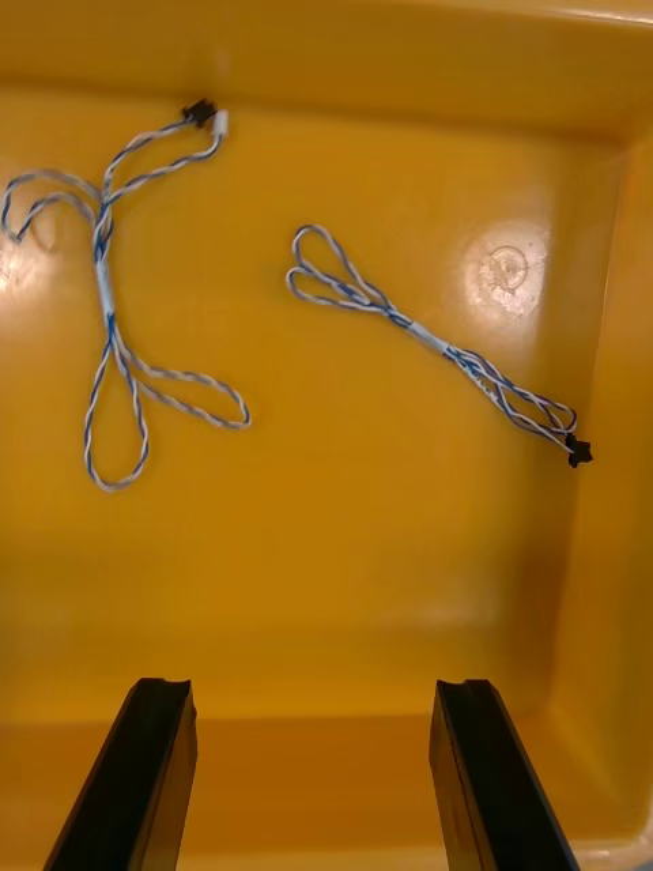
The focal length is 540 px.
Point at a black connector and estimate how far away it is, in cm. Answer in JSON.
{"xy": [204, 110], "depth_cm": 19.9}
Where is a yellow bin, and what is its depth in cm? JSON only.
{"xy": [313, 594], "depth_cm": 24.4}
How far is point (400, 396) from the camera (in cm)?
23.2
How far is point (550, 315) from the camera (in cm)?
23.2
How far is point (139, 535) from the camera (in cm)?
23.1
